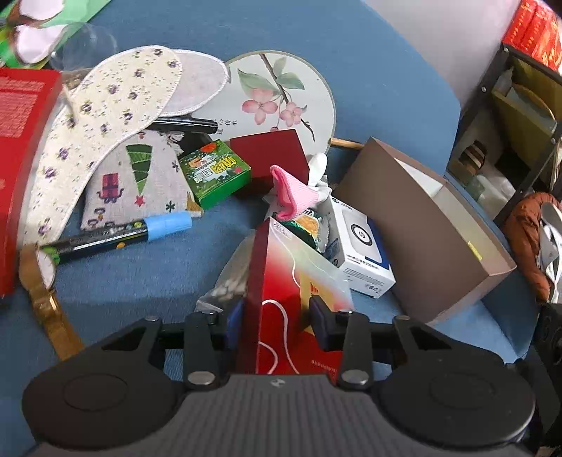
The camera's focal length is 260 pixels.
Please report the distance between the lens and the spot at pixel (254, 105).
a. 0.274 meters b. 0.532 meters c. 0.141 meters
a
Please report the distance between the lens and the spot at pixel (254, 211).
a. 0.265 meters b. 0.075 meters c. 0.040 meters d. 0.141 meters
a
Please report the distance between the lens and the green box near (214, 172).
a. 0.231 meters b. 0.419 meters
a
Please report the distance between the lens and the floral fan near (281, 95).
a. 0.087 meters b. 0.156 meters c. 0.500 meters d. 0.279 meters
d
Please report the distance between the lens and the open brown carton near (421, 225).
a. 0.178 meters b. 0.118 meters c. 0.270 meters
c
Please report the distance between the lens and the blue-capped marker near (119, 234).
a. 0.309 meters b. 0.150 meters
b
